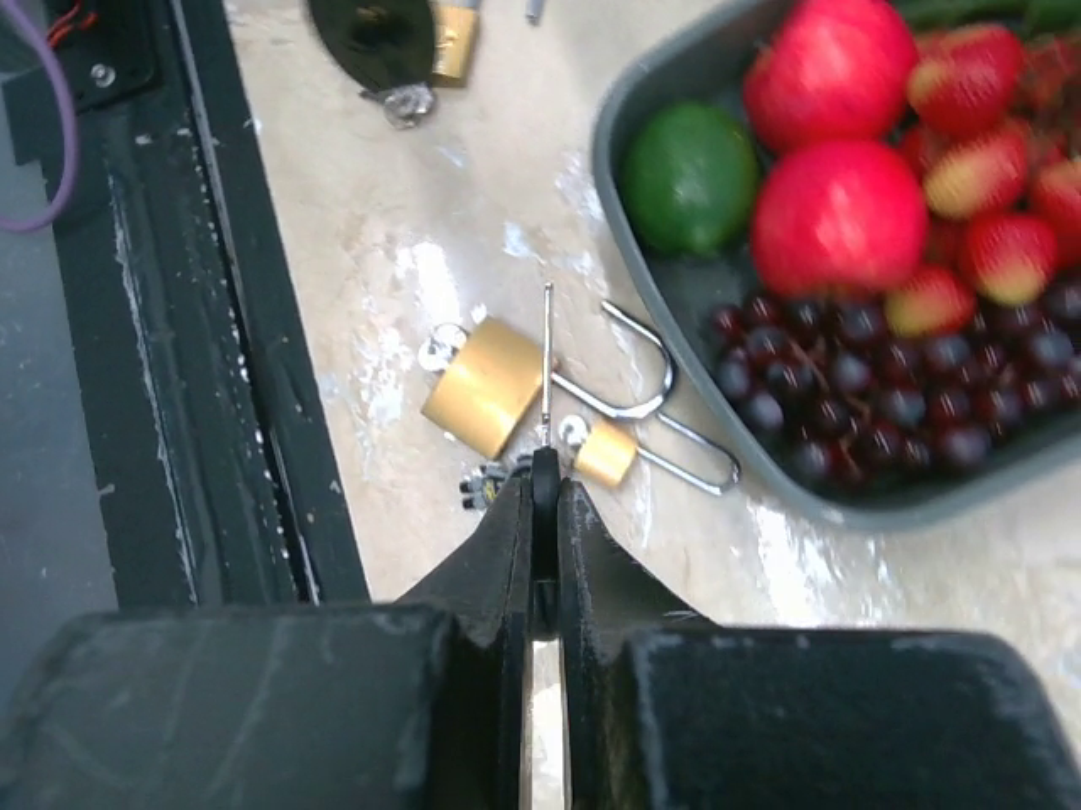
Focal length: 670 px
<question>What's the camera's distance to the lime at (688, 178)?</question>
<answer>12.0 inches.</answer>
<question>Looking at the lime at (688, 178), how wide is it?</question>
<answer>2.5 inches.</answer>
